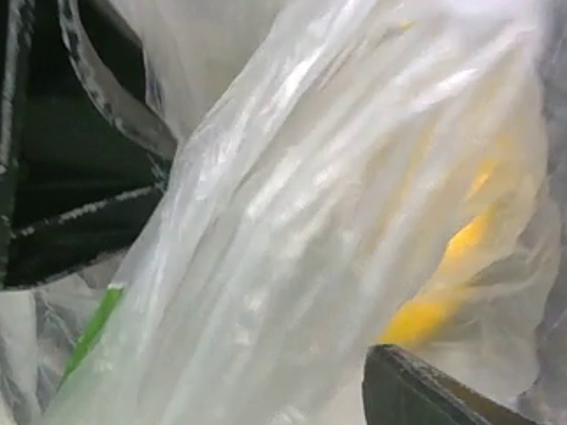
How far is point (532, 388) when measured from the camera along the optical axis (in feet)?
0.95

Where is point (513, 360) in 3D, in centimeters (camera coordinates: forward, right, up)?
(27.6, 7.9, -5.2)

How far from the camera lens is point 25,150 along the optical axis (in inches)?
7.01

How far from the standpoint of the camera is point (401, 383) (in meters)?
0.13

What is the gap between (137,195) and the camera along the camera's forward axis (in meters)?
0.21

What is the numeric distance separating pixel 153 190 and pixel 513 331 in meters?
0.14

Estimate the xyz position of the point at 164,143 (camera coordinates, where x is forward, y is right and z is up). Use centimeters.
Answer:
(20.1, -3.2, 1.8)

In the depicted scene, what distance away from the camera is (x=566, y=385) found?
28.9 centimetres

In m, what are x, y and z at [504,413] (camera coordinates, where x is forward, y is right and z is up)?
(0.110, 0.031, -0.028)

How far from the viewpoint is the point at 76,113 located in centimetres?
17.3

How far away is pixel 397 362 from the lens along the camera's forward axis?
0.440 ft

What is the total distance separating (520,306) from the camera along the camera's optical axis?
278mm

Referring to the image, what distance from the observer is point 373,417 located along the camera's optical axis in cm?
14.5

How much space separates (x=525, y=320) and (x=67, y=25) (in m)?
0.20
